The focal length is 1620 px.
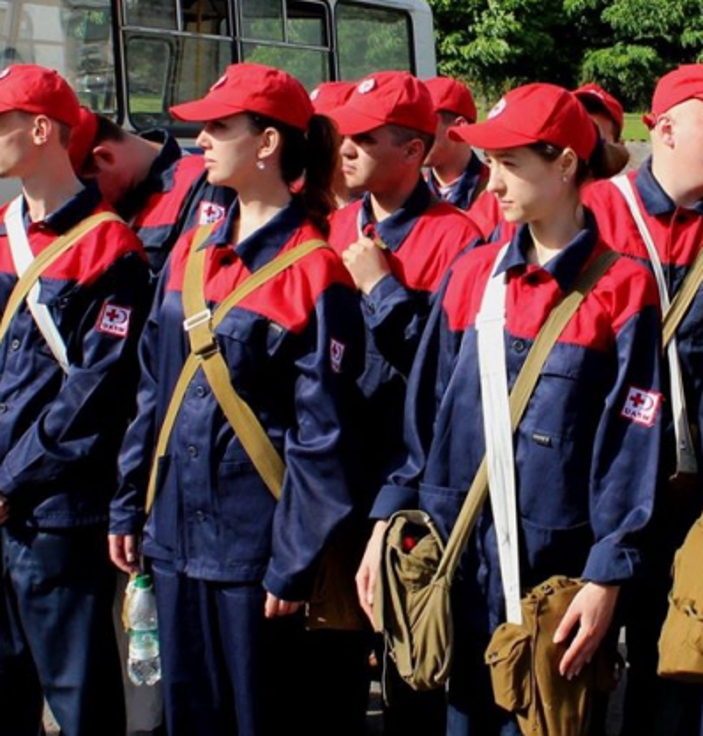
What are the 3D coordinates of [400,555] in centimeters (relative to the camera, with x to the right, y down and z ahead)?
(11, 42, 367)

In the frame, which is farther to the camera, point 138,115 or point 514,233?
point 138,115

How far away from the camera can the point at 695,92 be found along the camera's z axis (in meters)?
4.51

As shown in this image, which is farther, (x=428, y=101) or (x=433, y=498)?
(x=428, y=101)

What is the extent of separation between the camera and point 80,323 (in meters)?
4.24

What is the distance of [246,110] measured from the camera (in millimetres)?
4009

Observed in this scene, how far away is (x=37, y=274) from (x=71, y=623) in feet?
3.03

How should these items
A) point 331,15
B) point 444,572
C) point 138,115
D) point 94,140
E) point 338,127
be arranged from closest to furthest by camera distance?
point 444,572 → point 338,127 → point 94,140 → point 138,115 → point 331,15

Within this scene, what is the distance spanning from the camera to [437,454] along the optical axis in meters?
3.77

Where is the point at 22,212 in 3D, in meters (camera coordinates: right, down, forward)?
(-0.90, -0.42, 4.39)

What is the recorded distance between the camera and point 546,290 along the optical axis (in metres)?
3.65

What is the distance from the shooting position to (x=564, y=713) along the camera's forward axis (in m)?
3.55

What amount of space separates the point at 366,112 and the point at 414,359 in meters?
0.97

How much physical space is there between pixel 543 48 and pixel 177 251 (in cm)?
4298

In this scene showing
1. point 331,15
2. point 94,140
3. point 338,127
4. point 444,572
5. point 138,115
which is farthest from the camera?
point 331,15

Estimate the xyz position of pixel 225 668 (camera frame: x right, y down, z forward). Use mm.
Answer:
(-316, 750, 4096)

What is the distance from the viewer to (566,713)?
356cm

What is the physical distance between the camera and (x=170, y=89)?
488 inches

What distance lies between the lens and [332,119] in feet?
14.8

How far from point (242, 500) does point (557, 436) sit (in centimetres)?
84

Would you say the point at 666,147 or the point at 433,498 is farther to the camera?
the point at 666,147

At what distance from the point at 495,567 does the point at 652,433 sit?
473mm

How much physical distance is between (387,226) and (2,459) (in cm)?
137
